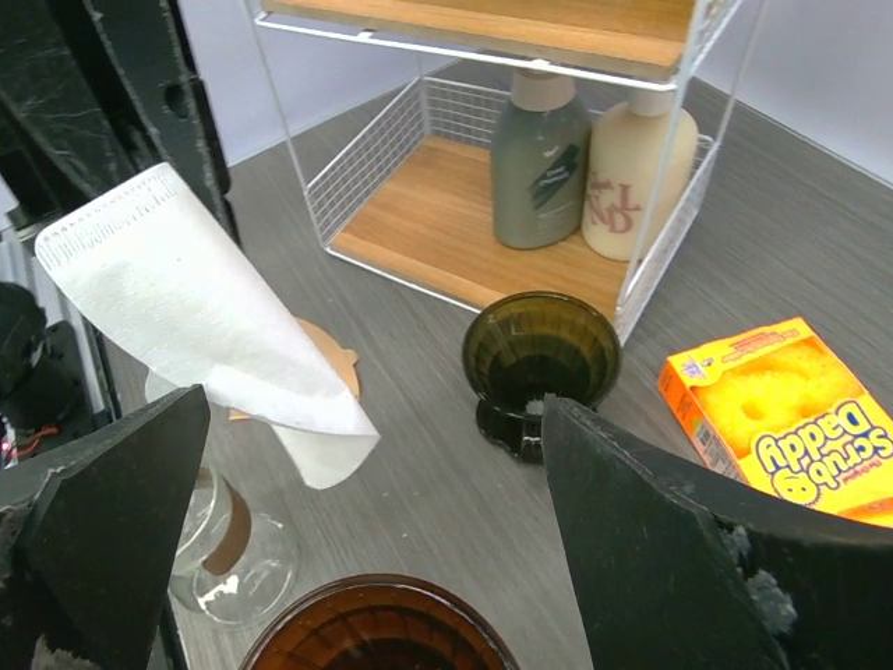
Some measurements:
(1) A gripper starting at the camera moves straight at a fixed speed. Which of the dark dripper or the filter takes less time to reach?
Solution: The filter.
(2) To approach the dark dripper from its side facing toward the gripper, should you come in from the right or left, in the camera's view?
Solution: Left.
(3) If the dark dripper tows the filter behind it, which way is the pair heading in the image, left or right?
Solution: Right.
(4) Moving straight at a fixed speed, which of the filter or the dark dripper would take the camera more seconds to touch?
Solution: The dark dripper.
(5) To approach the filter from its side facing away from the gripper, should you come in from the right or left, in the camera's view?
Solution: Left.
